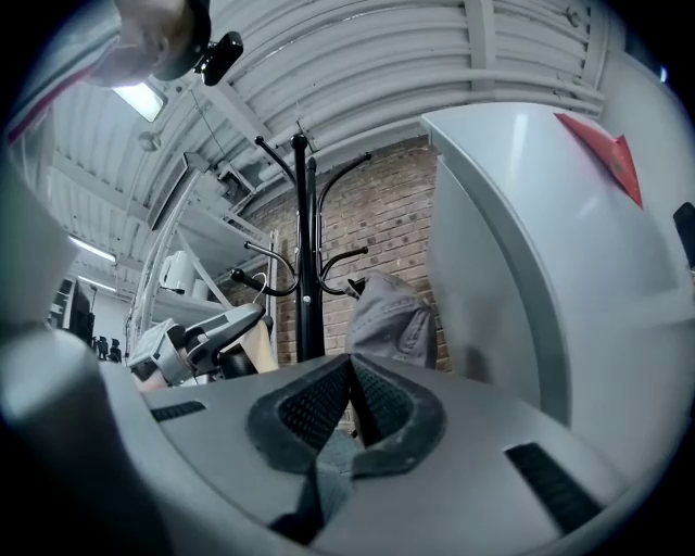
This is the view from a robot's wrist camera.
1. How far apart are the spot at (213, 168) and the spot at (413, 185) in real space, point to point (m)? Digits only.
1.830
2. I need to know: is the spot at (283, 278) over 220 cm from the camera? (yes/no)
No.
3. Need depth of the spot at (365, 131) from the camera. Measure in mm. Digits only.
918
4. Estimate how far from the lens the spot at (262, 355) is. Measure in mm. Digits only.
174
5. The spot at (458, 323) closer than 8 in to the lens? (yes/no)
No.
